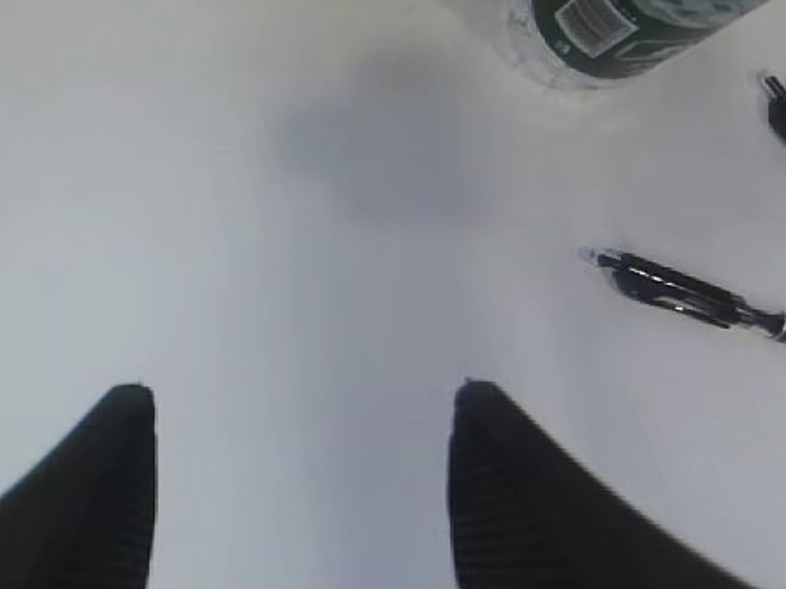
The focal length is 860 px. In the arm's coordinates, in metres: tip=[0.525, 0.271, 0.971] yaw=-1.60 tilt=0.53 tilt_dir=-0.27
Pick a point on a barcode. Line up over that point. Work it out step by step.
Barcode: pixel (591, 21)
Going straight down, the gripper lands at: (219, 379)
Gap right in the picture ≈ 0.119 m
Gap up in the picture ≈ 0.122 m
Picture right, in the arm's axes = (cos(yaw), sin(yaw)) = (cos(-1.60), sin(-1.60)) = (-0.029, -1.000)
Picture up, in the arm's axes = (-sin(yaw), cos(yaw)) = (1.000, -0.029)
Move = gap right · picture right + gap up · picture up = 0.119 · (-0.029, -1.000) + 0.122 · (1.000, -0.029) = (0.119, -0.123) m
New position = tip + move = (0.525, 0.271) + (0.119, -0.123) = (0.644, 0.148) m
Distance to move = √(0.119² + (-0.123)²) = 0.171 m
Lined up already (within 0.02 m)? 0.171 ≥ 0.02, so no
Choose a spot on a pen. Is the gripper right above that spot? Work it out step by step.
Pen: pixel (649, 282)
Going straight down, the gripper lands at: (219, 379)
Gap right in the picture ≈ 0.165 m
Gap up in the picture ≈ 0.038 m
Picture right, in the arm's axes = (cos(yaw), sin(yaw)) = (cos(-1.60), sin(-1.60)) = (-0.029, -1.000)
Picture up, in the arm's axes = (-sin(yaw), cos(yaw)) = (1.000, -0.029)
Move = gap right · picture right + gap up · picture up = 0.165 · (-0.029, -1.000) + 0.038 · (1.000, -0.029) = (0.033, -0.166) m
New position = tip + move = (0.525, 0.271) + (0.033, -0.166) = (0.558, 0.105) m
Distance to move = √(0.033² + (-0.166)²) = 0.169 m
Lined up (within 0.02 m)? 0.169 ≥ 0.02, so no
